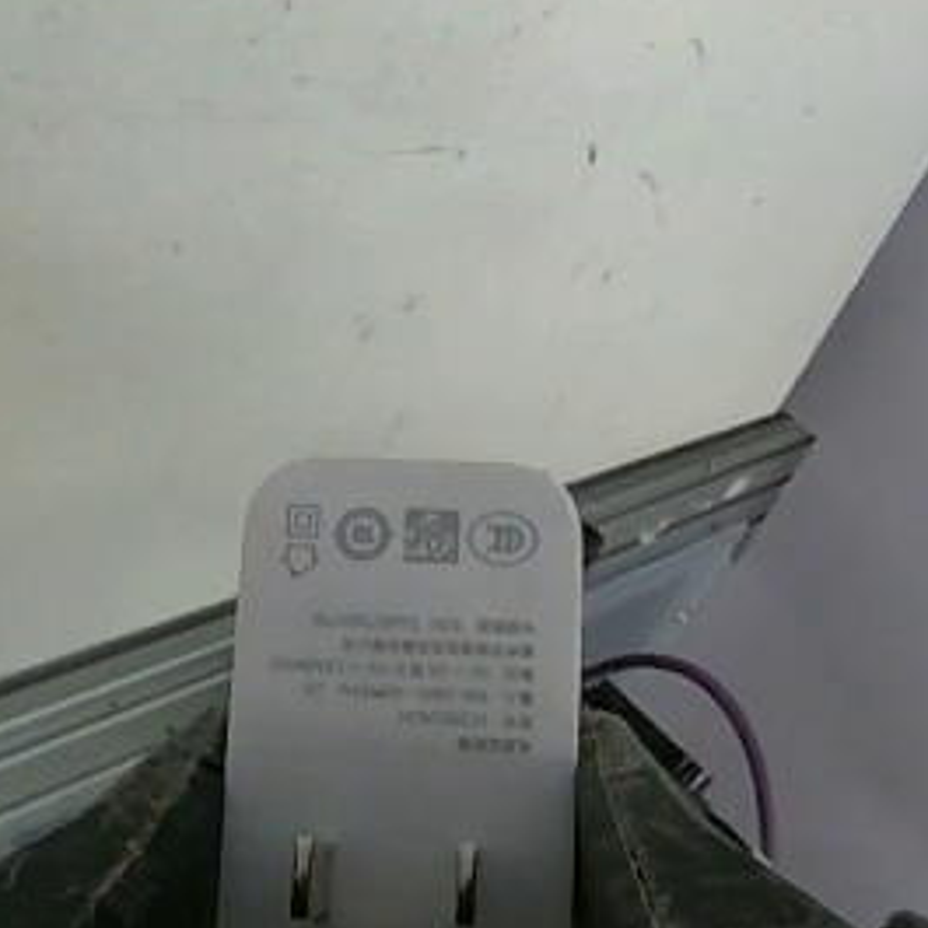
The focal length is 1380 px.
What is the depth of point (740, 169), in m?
0.484
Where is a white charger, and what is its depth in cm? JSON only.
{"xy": [404, 677], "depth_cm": 12.9}
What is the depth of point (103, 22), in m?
0.257
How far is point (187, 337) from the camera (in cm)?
33.6
